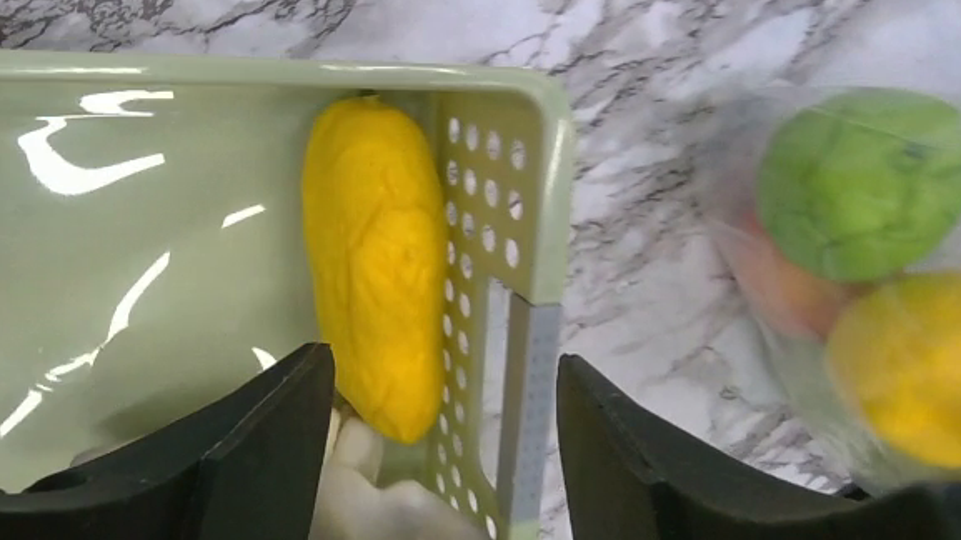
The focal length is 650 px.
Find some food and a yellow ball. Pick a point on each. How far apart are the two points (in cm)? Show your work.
Food: at (375, 229), depth: about 20.2 cm
Yellow ball: at (913, 347), depth: about 21.8 cm
Offset in the image plane: about 18.3 cm
Depth offset = 21.8 - 20.2 = 1.6 cm
Distance = sqrt(offset in the image plane^2 + depth offset^2) = sqrt(18.3^2 + 1.6^2) = 18.4 cm
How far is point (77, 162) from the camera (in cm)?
20.7
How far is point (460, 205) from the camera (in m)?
0.223
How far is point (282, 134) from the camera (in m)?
0.225
